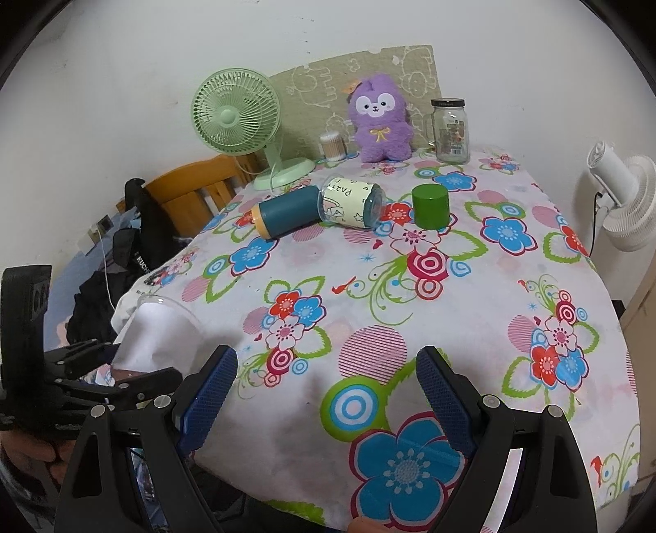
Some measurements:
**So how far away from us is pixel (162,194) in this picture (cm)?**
Approximately 85.6 cm

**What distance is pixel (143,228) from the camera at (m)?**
Approximately 0.797 m

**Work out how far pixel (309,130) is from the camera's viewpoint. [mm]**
Approximately 610 mm

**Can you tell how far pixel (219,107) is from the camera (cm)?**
Approximately 40.9 cm

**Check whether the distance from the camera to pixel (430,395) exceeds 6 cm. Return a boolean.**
True

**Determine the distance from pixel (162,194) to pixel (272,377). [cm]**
Approximately 101.4 cm

